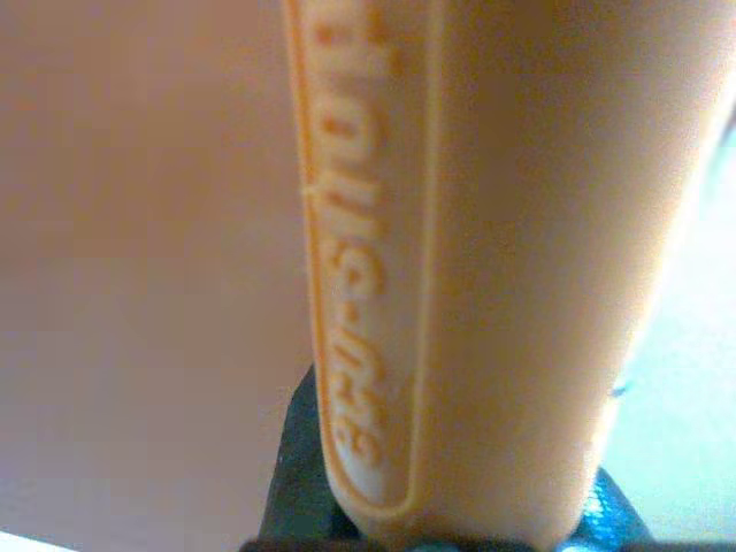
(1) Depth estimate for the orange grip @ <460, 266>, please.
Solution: Around 49 millimetres
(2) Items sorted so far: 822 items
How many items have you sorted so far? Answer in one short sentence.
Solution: I have sorted 822 items so far.
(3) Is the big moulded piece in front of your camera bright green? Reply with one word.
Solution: No
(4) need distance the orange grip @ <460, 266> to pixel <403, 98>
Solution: Around 18 millimetres
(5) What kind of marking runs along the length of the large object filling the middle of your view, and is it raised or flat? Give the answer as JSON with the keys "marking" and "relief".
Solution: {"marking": "lettering inside an outlined border", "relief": "raised"}
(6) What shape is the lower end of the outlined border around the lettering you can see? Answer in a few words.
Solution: Rounded, like a U
